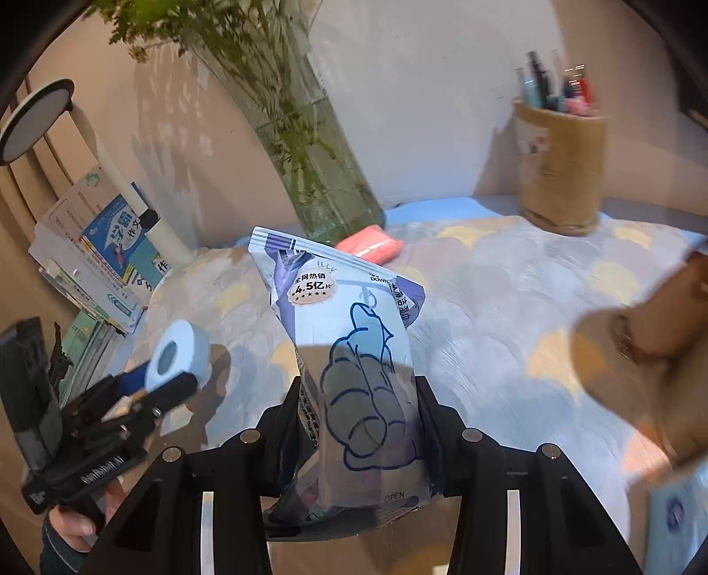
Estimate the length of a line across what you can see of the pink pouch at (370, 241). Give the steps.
Physical size ≈ 4.3 cm
Opposite edges: (353, 235), (399, 253)
Size in pixels = √((399 - 353)² + (253 - 235)²) = 49 px
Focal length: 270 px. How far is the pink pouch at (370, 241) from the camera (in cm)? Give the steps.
Depth = focal length × physical size / size in pixels = 270 × 4.3 / 49 = 23.7 cm
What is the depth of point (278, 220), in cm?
37.6
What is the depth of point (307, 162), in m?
0.237
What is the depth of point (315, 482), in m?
0.064
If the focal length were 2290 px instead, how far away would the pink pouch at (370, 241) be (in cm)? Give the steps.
Depth = focal length × physical size / size in pixels = 2290 × 4.3 / 49 = 201.0 cm
